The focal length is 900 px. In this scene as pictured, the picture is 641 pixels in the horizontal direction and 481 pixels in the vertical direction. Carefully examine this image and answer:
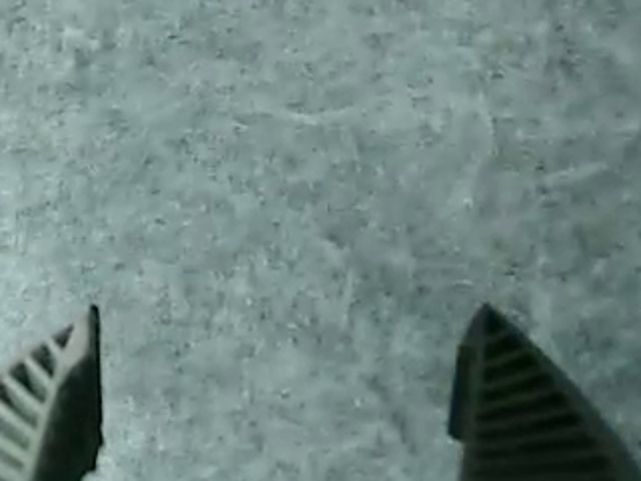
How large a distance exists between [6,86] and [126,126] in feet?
0.130

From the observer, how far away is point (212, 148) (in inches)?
9.44

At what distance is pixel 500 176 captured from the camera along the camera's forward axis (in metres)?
0.232

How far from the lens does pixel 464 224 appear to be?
0.229 m

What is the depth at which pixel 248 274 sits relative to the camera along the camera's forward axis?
230 mm

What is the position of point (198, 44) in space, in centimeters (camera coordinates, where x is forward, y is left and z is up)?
(24.8, 3.4, 5.5)

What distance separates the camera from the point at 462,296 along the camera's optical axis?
0.738 ft

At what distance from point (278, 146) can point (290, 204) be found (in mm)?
16

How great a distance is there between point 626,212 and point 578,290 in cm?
2.2

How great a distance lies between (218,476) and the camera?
219 mm

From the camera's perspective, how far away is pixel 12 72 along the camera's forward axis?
251 millimetres

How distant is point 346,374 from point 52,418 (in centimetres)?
12.6

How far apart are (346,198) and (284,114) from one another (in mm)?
29

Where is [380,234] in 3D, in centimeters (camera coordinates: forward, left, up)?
(23.0, -1.5, 0.2)

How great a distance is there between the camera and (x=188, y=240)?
0.767ft

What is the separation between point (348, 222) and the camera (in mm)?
232

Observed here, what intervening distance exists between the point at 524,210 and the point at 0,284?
0.446 feet

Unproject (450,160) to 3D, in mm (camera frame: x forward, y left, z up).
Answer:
(234, -33, 20)
